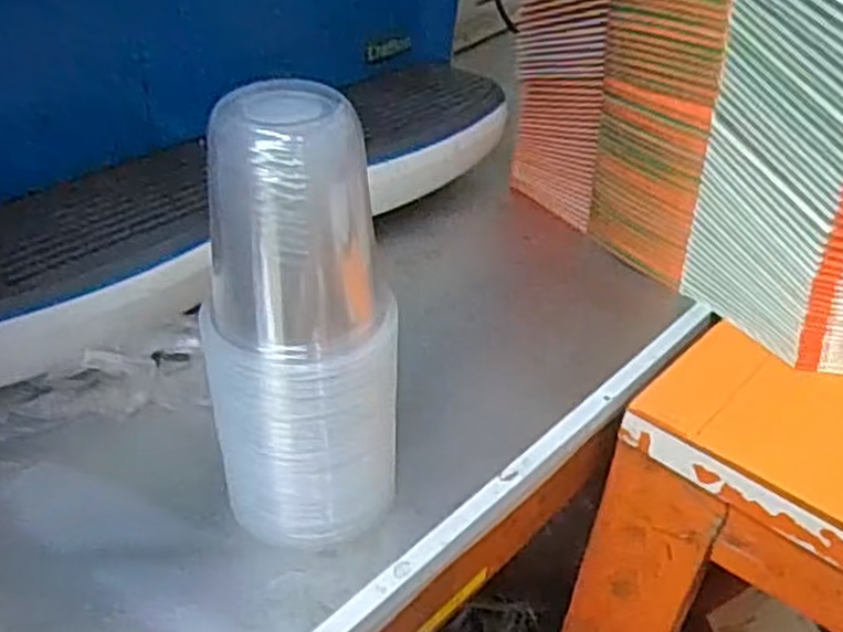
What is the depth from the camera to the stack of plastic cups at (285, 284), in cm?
38.8
